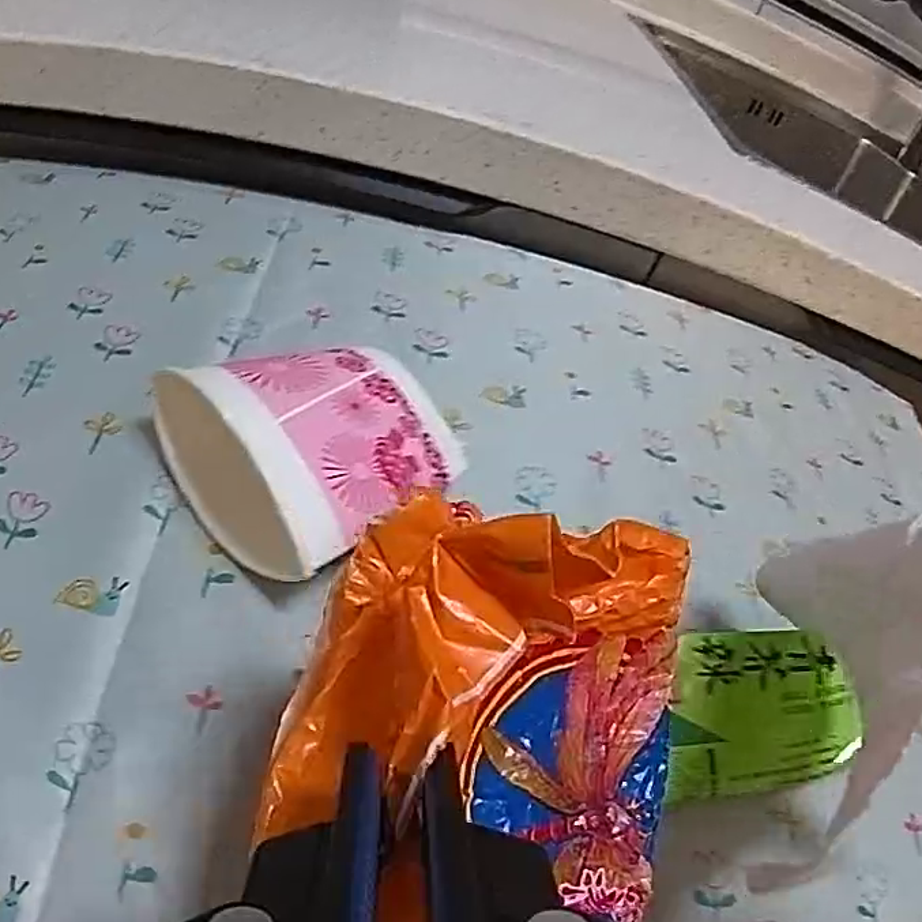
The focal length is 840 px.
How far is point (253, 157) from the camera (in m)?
0.410
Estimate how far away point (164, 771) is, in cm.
21.5
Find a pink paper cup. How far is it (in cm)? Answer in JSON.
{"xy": [288, 454], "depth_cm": 24.8}
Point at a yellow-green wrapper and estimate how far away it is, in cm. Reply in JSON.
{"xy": [764, 711], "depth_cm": 25.4}
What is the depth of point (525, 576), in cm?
12.8
